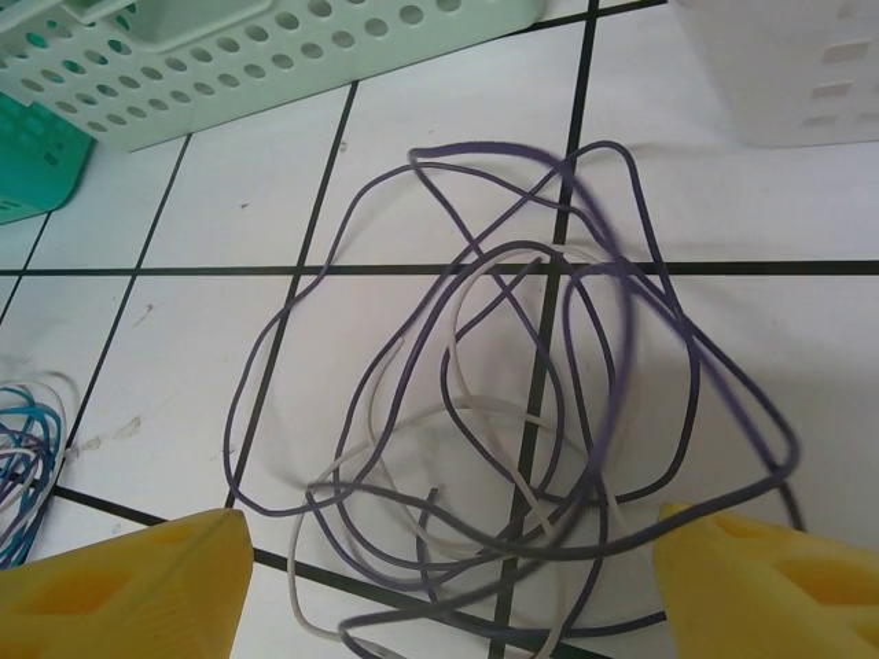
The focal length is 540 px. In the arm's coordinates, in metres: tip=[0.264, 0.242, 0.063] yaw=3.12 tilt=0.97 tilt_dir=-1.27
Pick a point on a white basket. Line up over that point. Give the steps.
White basket: pixel (784, 69)
Where the gripper would land: (539, 550)
Offset right in the image ≈ 0.075 m
Offset up in the image ≈ 0.093 m
Image right, in the arm's axes = (cos(yaw), sin(yaw)) = (cos(3.12), sin(3.12)) = (-1.000, 0.022)
Image up, in the arm's axes = (-sin(yaw), cos(yaw)) = (-0.022, -1.000)
Move = offset right × image right + offset up × image up = 0.075 × (-1.000, 0.022) + 0.093 × (-0.022, -1.000) = (-0.077, -0.091) m
New position = tip + move = (0.264, 0.242) + (-0.077, -0.091) = (0.187, 0.151) m
Length of the move = √((-0.077)² + (-0.091)²) = 0.119 m
Already lined up (within 0.02 m)? 0.119 ≥ 0.02, so no
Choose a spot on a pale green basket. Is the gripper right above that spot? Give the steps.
Pale green basket: pixel (275, 55)
Where the gripper would land: (539, 550)
Offset right in the image ≈ -0.081 m
Offset up in the image ≈ 0.188 m
Image right, in the arm's axes = (cos(yaw), sin(yaw)) = (cos(3.12), sin(3.12)) = (-1.000, 0.022)
Image up, in the arm's axes = (-sin(yaw), cos(yaw)) = (-0.022, -1.000)
Move = offset right × image right + offset up × image up = -0.081 × (-1.000, 0.022) + 0.188 × (-0.022, -1.000) = (0.077, -0.190) m
New position = tip + move = (0.264, 0.242) + (0.077, -0.190) = (0.341, 0.052) m
Length of the move = √(0.077² + (-0.190)²) = 0.205 m
Lined up (within 0.02 m)? 0.205 ≥ 0.02, so no
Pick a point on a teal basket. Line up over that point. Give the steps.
Teal basket: pixel (35, 151)
Where the gripper would land: (539, 550)
Offset right in the image ≈ -0.235 m
Offset up in the image ≈ 0.197 m
Image right, in the arm's axes = (cos(yaw), sin(yaw)) = (cos(3.12), sin(3.12)) = (-1.000, 0.022)
Image up, in the arm's axes = (-sin(yaw), cos(yaw)) = (-0.022, -1.000)
Move = offset right × image right + offset up × image up = -0.235 × (-1.000, 0.022) + 0.197 × (-0.022, -1.000) = (0.231, -0.202) m
New position = tip + move = (0.264, 0.242) + (0.231, -0.202) = (0.495, 0.040) m
Length of the move = √(0.231² + (-0.202)²) = 0.307 m
Already lined up (within 0.02 m)? 0.307 ≥ 0.02, so no
